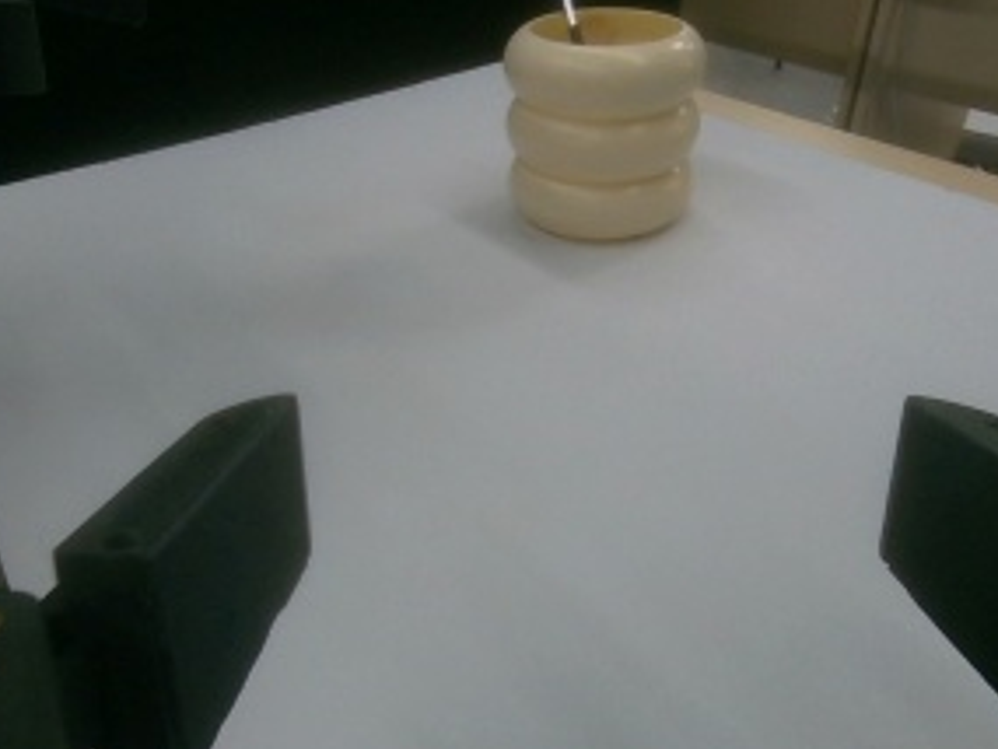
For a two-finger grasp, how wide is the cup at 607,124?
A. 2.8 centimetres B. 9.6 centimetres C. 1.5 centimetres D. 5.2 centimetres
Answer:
B
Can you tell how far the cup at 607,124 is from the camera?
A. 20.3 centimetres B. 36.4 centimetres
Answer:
B
